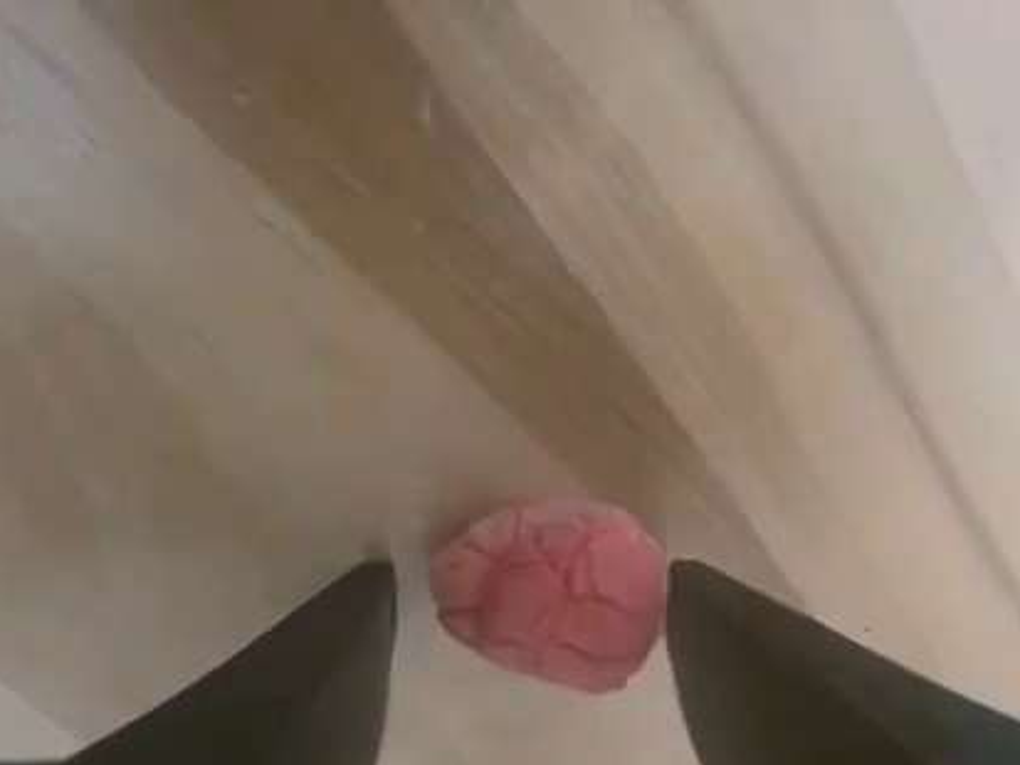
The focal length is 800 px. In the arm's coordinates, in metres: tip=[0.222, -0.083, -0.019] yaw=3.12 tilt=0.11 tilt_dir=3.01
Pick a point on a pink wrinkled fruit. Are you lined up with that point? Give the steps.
Pink wrinkled fruit: pixel (549, 593)
Where the gripper would land: (540, 586)
Offset right in the image ≈ -0.002 m
Offset up in the image ≈ 0.007 m
Image right, in the arm's axes = (cos(yaw), sin(yaw)) = (cos(3.12), sin(3.12)) = (-1.000, 0.022)
Image up, in the arm's axes = (-sin(yaw), cos(yaw)) = (-0.022, -1.000)
Move = offset right · image right + offset up · image up = -0.002 · (-1.000, 0.022) + 0.007 · (-0.022, -1.000) = (0.002, -0.007) m
Goal = tip + move = (0.222, -0.083) + (0.002, -0.007) = (0.224, -0.090) m
Distance to move = √(0.002² + (-0.007)²) = 0.007 m
Lined up (within 0.02 m)? 0.007 < 0.02, so yes
